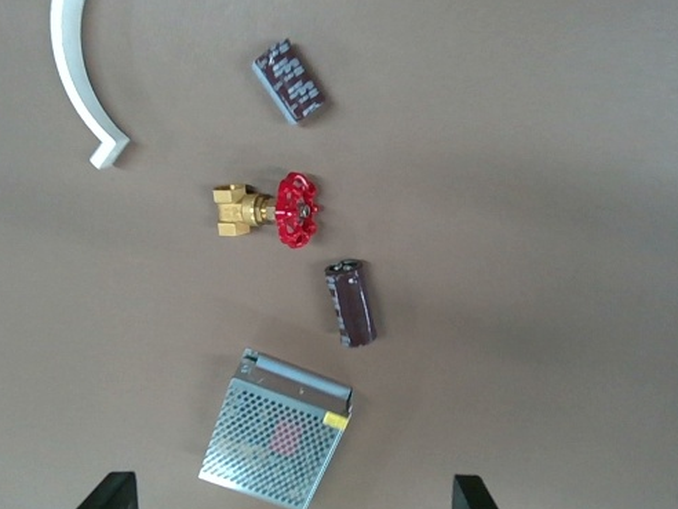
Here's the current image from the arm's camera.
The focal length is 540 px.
[request] For the white curved clip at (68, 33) to stay on its side of the gripper but get farther away, must it move left or right in the camera's view?
[reply] Left
[request] Mirror this picture across its vertical midline: is the white curved clip now left or right of centre?
[reply] Right
[request] If rows were numbered upward starting from the bottom edge, which of the red valve or the white curved clip would be in a lower-numbered row?
[reply] The red valve
